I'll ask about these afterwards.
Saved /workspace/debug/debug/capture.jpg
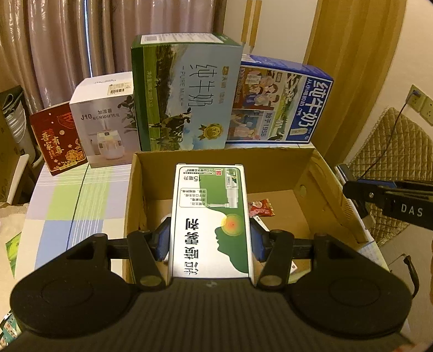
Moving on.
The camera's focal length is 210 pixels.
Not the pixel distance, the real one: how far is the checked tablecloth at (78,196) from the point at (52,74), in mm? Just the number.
1156
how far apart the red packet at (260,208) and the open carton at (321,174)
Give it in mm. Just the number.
141
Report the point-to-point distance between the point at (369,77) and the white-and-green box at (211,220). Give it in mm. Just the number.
881
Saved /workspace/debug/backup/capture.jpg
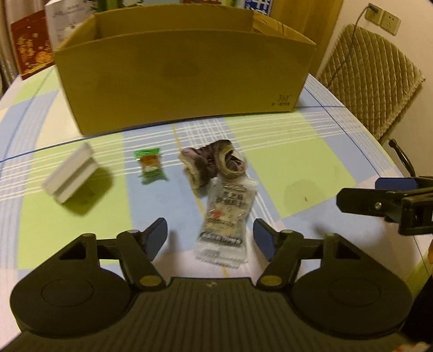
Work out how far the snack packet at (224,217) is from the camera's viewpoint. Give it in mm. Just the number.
177
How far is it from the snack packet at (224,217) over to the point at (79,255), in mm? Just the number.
124
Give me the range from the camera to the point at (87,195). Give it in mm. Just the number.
193
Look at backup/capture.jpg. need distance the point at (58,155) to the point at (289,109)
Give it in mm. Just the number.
365
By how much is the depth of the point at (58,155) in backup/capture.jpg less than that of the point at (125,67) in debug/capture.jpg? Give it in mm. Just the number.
853
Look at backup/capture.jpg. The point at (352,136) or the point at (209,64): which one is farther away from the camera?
point at (352,136)
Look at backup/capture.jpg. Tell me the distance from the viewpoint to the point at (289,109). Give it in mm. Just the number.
323
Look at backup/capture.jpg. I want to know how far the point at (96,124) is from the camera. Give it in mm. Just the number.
232
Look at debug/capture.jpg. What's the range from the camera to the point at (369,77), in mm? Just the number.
589
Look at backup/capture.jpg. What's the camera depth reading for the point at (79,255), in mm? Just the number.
75
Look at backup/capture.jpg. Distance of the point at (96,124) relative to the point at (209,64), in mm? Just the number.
163
